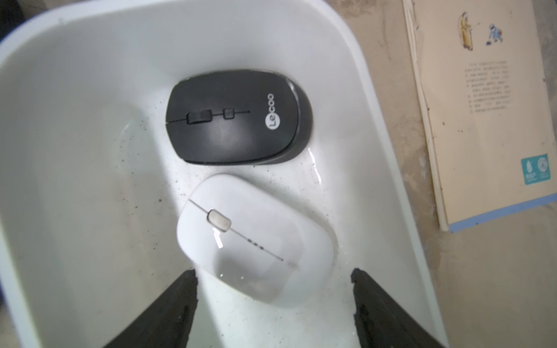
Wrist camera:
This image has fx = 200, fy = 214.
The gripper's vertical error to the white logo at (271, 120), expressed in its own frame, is 6 cm up.
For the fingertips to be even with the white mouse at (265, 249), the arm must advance 3 cm.
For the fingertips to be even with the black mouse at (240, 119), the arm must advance 6 cm.
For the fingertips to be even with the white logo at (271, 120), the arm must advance 6 cm.
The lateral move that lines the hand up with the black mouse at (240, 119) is 2 cm to the left.
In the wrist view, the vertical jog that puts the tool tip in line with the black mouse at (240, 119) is 6 cm up.
